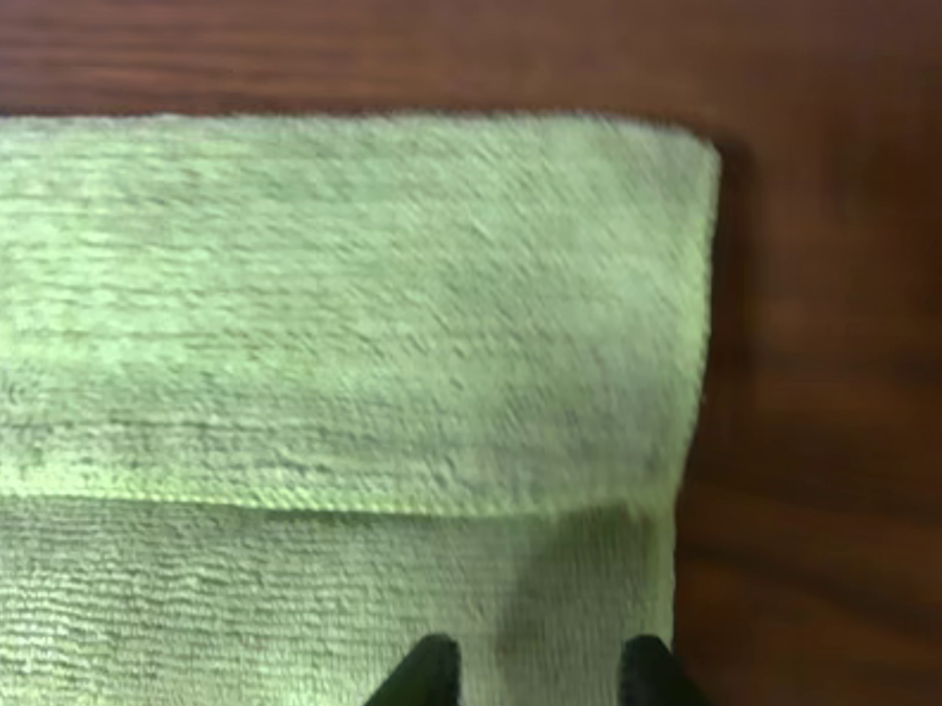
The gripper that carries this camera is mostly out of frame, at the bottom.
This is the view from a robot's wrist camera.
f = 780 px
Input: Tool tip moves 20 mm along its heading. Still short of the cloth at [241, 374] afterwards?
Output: Yep
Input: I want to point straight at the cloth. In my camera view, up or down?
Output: Up
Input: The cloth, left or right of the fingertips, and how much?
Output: 50 mm to the left
